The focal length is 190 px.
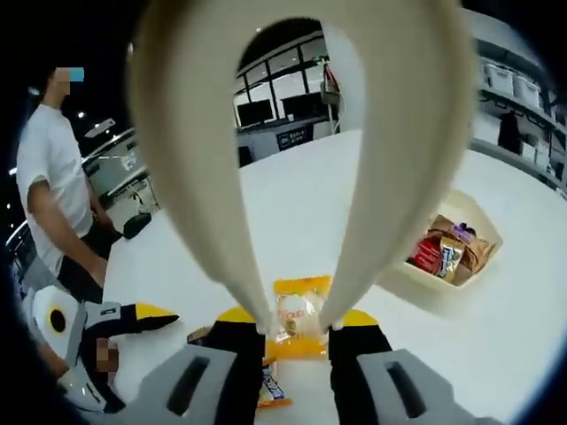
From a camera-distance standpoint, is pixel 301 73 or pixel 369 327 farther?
pixel 301 73

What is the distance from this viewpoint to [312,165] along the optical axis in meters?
0.473

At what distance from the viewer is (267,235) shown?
0.257 metres

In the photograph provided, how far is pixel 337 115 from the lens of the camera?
2230 millimetres

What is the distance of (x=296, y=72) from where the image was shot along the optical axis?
2.804 meters

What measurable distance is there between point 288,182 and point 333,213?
161 mm

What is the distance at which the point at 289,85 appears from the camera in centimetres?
308.0

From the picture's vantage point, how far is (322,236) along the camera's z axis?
0.235m

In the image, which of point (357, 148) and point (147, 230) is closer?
point (147, 230)

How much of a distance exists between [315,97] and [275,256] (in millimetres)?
2761

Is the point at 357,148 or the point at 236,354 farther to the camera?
the point at 357,148

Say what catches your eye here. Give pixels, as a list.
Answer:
- yellow snack packet (299, 310)
- container (474, 270)

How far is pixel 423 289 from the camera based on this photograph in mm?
135

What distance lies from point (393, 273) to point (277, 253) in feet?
0.441

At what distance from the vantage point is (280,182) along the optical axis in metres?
0.410

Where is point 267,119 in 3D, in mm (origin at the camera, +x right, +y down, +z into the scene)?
(-384, -1544, 2532)

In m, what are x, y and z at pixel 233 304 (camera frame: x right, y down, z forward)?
(-0.061, 0.085, 0.170)

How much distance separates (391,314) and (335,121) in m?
2.608
